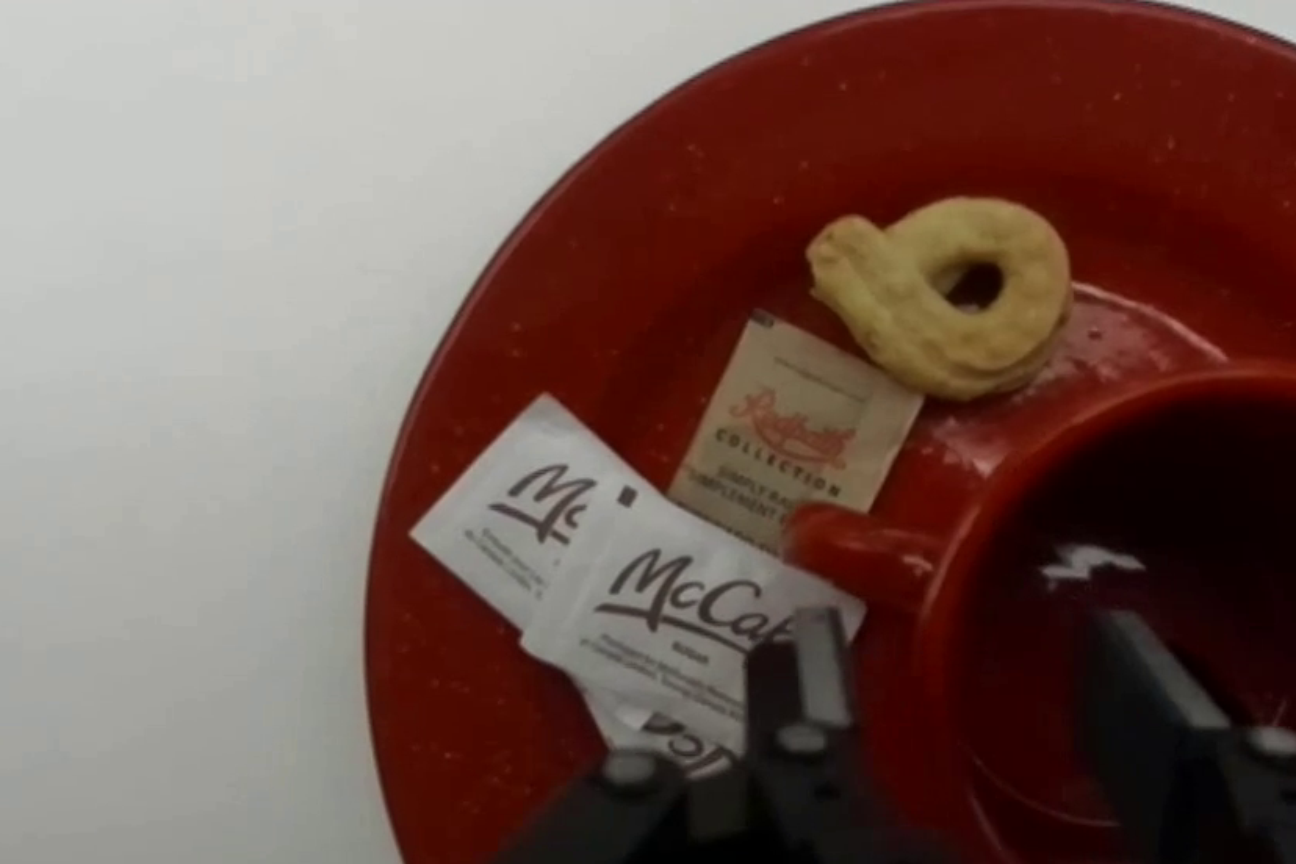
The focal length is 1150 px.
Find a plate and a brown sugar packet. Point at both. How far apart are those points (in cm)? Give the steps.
Plate: pixel (623, 260), depth ≈ 24.6 cm
Brown sugar packet: pixel (797, 421), depth ≈ 24.6 cm
Offset across the image ≈ 5.1 cm
Depth offset = 24.6 − 24.6 = 0.0 cm
Distance = √(offset across the image² + depth offset²) = √(5.1² + 0.0²) = 5.1 cm
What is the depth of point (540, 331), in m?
0.25
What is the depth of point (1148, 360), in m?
0.24
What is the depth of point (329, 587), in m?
0.26
